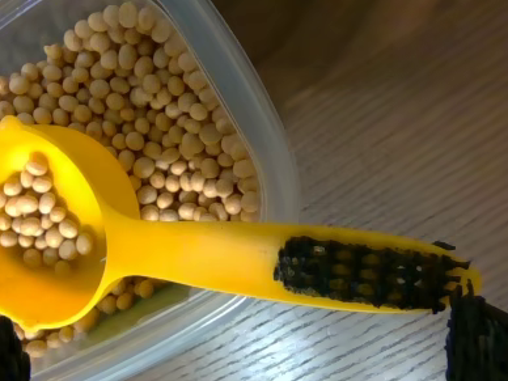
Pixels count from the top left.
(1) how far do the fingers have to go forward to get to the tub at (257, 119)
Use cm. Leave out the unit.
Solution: 4.0
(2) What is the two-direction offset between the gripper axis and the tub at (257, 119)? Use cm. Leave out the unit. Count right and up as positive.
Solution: (1.0, 4.3)
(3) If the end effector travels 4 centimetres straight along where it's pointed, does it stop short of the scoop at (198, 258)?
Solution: no
